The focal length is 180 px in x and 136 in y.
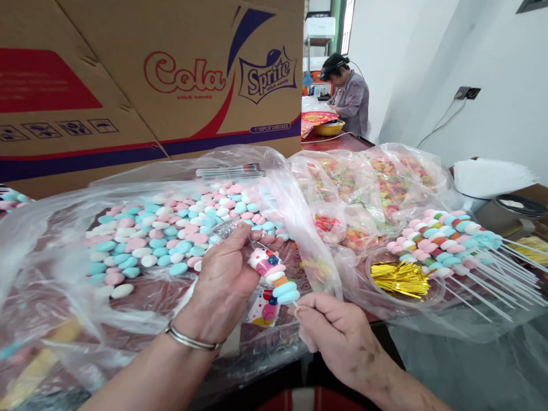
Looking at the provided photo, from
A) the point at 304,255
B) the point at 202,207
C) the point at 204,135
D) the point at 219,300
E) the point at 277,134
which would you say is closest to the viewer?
the point at 219,300

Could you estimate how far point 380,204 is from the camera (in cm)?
41.3

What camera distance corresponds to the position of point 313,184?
16.81 inches

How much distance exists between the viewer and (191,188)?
1.499 feet

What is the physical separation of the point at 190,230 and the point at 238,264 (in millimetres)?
217

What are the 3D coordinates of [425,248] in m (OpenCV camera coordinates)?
(0.268, 0.103, 0.271)

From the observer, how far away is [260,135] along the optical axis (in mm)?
571

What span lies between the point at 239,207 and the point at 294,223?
142 millimetres

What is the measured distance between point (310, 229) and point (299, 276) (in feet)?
0.368

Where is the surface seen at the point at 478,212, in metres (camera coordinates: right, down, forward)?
(0.450, 0.020, 0.310)

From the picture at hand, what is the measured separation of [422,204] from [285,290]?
17.15 inches

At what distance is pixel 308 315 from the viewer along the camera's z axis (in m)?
0.185

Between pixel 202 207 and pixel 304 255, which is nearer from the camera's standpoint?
pixel 304 255

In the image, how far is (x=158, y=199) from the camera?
16.84 inches

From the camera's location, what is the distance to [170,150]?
0.501m

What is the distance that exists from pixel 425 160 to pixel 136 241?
2.482 ft

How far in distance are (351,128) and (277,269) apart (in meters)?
1.881

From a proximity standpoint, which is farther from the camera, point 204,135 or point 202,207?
point 204,135

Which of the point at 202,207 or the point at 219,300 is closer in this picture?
the point at 219,300

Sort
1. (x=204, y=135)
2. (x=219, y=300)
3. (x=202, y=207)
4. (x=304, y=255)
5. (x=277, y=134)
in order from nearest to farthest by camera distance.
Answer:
(x=219, y=300) → (x=304, y=255) → (x=202, y=207) → (x=204, y=135) → (x=277, y=134)

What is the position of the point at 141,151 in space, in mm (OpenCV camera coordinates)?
(-293, -164, 486)

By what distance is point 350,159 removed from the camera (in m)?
0.479

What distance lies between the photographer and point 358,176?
0.470m
